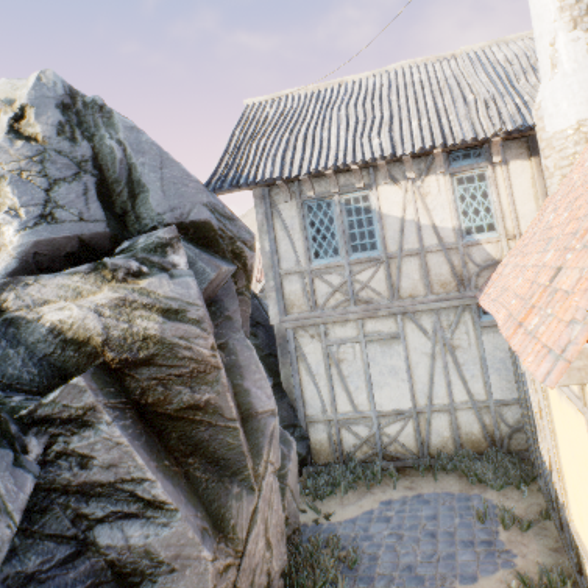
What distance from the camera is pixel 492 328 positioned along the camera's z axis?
30.2 feet

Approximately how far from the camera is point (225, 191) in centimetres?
1004

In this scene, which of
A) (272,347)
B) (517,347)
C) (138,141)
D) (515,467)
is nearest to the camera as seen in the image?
(517,347)

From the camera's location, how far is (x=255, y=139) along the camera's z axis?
11.3m

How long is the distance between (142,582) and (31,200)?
4013 millimetres

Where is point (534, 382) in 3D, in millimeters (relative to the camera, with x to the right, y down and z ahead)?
(3169, 1129, 6593)

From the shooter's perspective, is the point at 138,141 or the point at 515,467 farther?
the point at 515,467

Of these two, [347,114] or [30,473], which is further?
[347,114]

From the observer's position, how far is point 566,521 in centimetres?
594

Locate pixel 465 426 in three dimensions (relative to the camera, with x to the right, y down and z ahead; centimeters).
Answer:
(321, 238, 952)

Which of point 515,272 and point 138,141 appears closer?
point 515,272

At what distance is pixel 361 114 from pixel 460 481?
295 inches

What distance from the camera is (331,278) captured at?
10067mm

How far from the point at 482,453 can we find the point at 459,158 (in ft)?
18.0

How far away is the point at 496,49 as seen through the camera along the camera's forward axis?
36.1 ft

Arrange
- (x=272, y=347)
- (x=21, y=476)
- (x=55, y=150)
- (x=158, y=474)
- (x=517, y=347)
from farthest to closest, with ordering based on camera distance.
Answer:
(x=272, y=347), (x=55, y=150), (x=158, y=474), (x=21, y=476), (x=517, y=347)

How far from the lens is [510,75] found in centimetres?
976

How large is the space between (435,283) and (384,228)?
4.73 feet

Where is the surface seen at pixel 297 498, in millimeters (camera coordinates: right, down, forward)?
(82, 2911, 7882)

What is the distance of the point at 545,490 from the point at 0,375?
7.22 metres

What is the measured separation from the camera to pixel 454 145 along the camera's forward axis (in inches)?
340

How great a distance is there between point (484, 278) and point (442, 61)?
6070mm

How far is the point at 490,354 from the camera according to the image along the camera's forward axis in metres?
9.28
